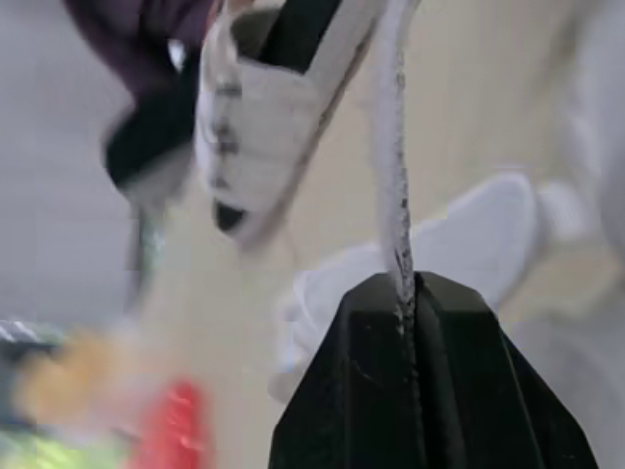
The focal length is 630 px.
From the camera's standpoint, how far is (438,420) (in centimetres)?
6.4

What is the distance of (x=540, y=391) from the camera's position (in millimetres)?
68

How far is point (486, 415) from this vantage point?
6.1 centimetres

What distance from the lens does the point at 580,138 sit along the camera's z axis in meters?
0.141

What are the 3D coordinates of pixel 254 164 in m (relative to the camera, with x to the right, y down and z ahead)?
(-0.033, -0.040, 0.359)

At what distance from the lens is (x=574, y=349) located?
0.410ft

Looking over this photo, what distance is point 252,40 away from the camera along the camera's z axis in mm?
377

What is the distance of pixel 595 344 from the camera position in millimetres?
121

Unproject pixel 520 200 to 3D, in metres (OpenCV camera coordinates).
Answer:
(0.055, -0.009, 0.163)

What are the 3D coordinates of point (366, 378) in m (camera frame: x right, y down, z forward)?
(0.006, 0.015, 0.067)

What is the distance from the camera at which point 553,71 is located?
6.64 inches

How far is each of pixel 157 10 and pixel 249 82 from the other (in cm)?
70.7

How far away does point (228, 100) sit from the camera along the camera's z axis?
1.142ft
